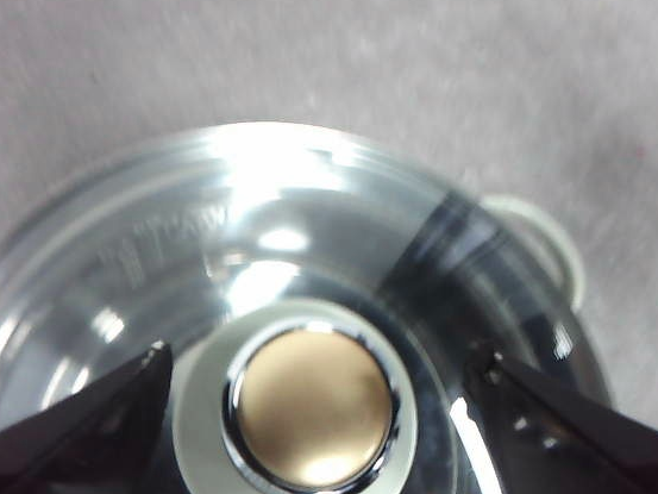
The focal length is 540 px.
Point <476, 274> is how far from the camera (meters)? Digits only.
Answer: 0.234
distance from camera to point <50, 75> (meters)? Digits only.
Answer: 0.374
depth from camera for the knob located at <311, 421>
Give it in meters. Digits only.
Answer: 0.134
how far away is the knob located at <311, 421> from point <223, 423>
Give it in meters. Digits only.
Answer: 0.022
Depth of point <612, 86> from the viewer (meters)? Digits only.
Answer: 0.464
